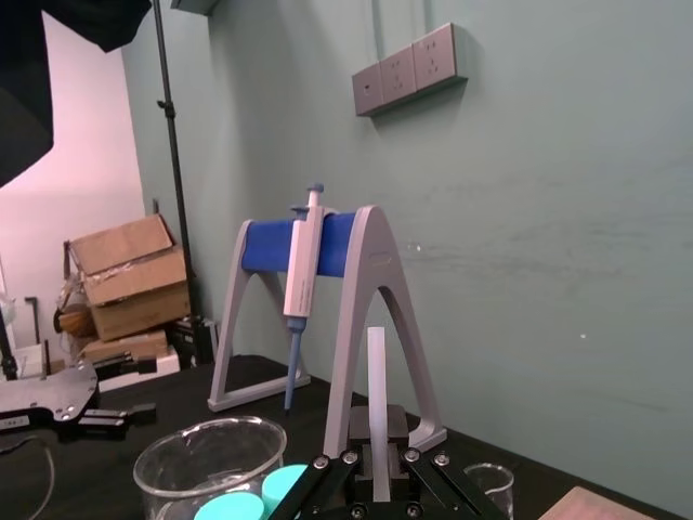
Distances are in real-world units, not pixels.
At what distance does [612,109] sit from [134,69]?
250.4 centimetres

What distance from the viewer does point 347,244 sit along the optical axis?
444 millimetres

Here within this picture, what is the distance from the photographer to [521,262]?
70.4cm

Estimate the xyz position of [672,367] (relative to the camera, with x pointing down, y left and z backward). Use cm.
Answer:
(13.3, -42.4, -55.6)

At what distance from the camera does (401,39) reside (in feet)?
2.730

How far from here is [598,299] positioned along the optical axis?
0.618m

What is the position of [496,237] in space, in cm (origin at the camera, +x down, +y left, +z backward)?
(-5.0, -25.1, -73.4)

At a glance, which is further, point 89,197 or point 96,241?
point 89,197

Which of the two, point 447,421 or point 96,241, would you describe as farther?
point 96,241

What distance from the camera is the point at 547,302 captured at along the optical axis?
0.678 metres

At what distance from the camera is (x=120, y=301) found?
1.754 m

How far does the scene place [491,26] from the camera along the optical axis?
68.6 centimetres

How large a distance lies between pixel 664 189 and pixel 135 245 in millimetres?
1796

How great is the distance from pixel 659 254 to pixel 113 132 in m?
2.746

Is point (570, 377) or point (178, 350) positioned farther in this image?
point (178, 350)

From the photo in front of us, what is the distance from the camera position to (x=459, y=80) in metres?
0.736

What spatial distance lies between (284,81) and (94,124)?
1.815 metres
